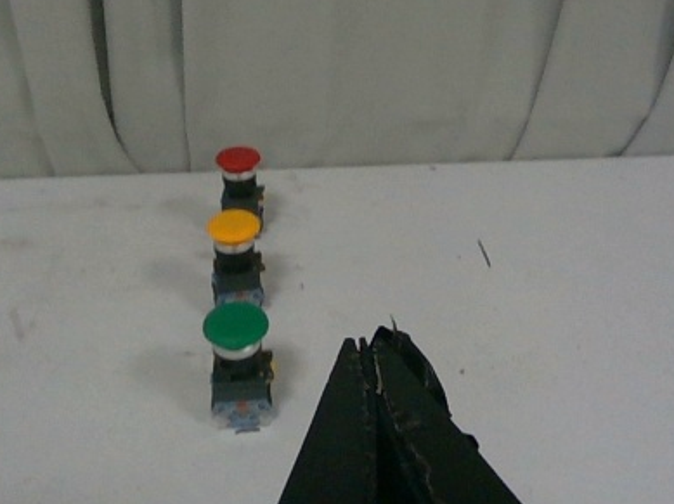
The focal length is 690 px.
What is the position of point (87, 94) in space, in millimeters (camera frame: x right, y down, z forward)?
(-236, -149, 627)

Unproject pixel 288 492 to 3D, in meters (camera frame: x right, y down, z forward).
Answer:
(-0.005, 0.024, 0.071)

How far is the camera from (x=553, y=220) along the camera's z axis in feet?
2.099

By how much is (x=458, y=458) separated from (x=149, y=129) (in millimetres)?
636

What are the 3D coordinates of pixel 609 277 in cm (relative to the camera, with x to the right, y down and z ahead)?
(21.6, 2.0, 57.1)

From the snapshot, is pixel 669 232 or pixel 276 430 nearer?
pixel 276 430

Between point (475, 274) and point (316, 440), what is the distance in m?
0.507

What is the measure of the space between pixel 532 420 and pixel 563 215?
25.4cm

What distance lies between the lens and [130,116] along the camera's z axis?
2.133 ft

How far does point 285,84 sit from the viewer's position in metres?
0.642

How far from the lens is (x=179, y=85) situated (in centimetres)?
63.5

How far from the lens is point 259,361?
0.419 m

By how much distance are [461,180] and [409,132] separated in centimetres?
7.1

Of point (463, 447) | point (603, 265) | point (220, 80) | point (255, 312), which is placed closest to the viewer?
point (463, 447)

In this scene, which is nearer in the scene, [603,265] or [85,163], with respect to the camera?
[603,265]

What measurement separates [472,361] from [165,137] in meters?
0.373

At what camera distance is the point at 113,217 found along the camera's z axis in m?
0.639

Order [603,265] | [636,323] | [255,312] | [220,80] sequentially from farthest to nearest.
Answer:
[220,80] → [603,265] → [636,323] → [255,312]

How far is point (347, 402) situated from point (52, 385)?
43.6 centimetres

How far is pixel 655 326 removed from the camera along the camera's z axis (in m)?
0.525

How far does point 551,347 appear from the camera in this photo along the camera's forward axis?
504mm

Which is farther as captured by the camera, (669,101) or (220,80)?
(669,101)

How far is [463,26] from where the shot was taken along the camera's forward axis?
2.036 ft
